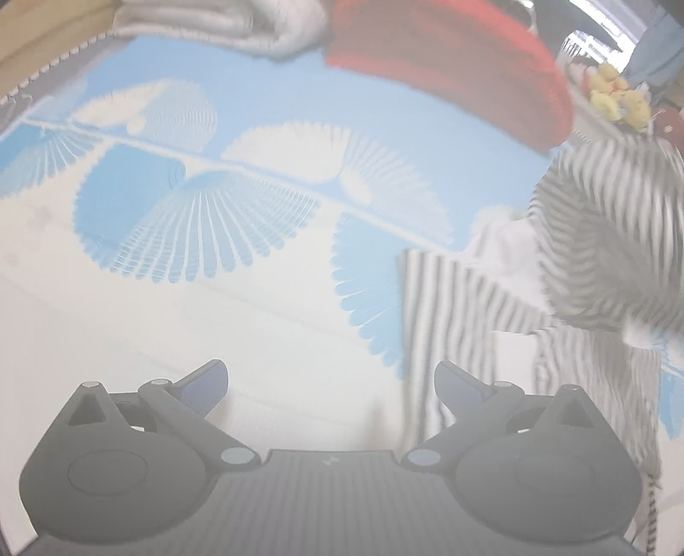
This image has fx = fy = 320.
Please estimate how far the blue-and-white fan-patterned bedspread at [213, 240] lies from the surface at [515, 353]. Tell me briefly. I get 297 mm.
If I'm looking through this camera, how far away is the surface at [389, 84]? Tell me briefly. Depth: 530 mm.
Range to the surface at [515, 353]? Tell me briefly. Estimated at 266 mm.
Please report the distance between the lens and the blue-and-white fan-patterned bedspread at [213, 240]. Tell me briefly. Looks like 263 mm.
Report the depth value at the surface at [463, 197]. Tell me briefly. Looks like 387 mm.
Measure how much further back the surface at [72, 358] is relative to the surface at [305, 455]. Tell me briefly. The surface at [72, 358] is 118 mm farther back.
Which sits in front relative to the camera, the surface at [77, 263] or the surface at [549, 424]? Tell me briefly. Looks like the surface at [549, 424].
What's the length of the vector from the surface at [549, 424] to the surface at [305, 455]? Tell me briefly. 62 mm or so.
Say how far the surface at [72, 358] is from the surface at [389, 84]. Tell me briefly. About 653 mm apart.
